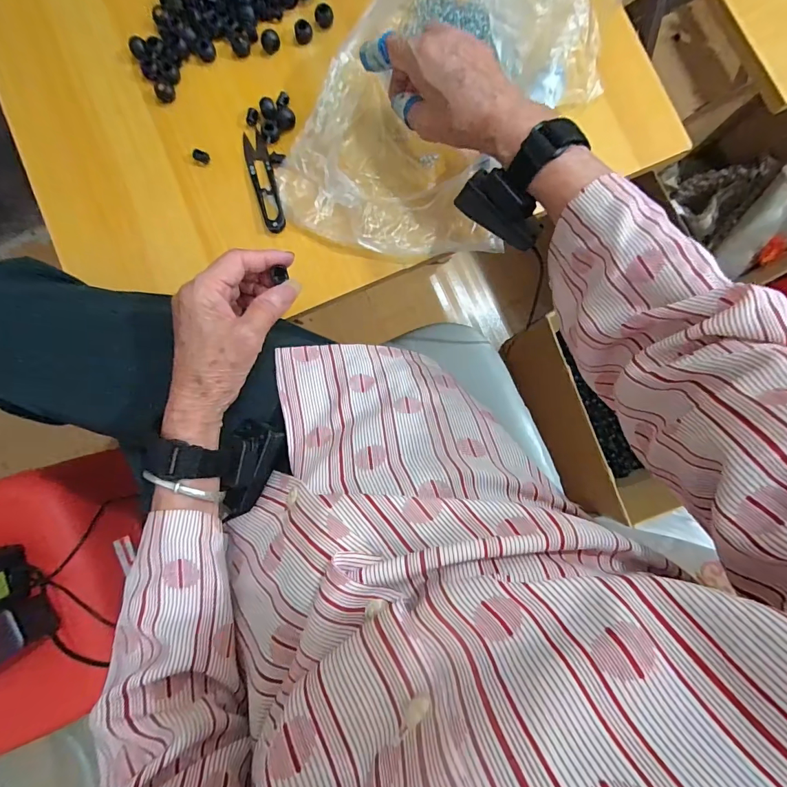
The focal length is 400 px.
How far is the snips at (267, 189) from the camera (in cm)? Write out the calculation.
Endpoints: (255, 129), (281, 233)
Actual span ≈ 10.0 cm
Span in the image = √((281 − 255)² + (233 − 129)²) = 107 px
Distance = focal length × actual span ÷ span in the image = 400 × 10.0 ÷ 107 = 37.4 cm
